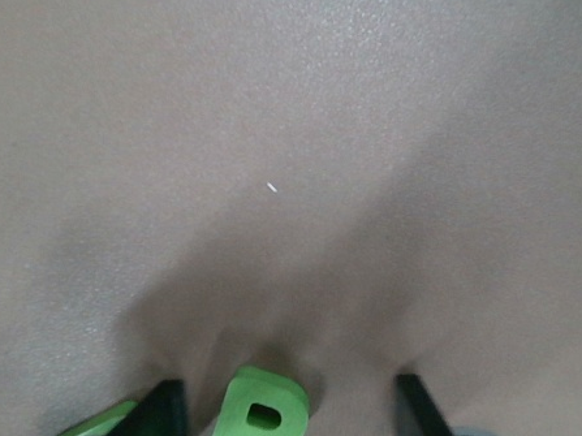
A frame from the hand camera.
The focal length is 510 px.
The camera is separated from the point at (43,194) by 5.7 inches.
Looking through the camera, the point at (443,185) is about 5.4 inches away.
The distance between the lens and the point at (458,268) is 5.6 inches.
Measured in 3D, the distance from the point at (492,281) to the point at (462,284) is 0.3 inches.
Along the camera's viewing axis, the point at (516,201) is 5.4 inches out.
